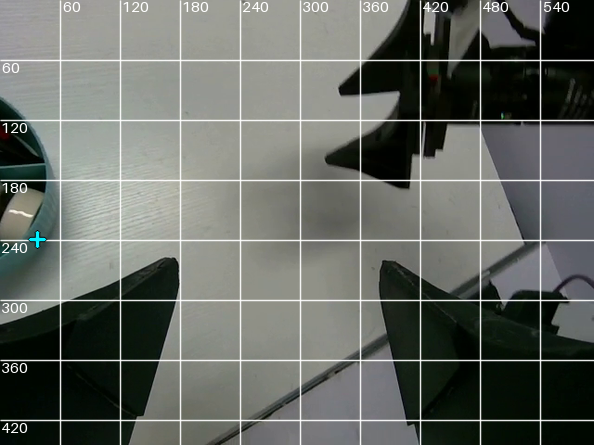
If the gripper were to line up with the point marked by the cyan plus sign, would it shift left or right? left
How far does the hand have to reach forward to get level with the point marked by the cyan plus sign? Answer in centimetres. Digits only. 9.5
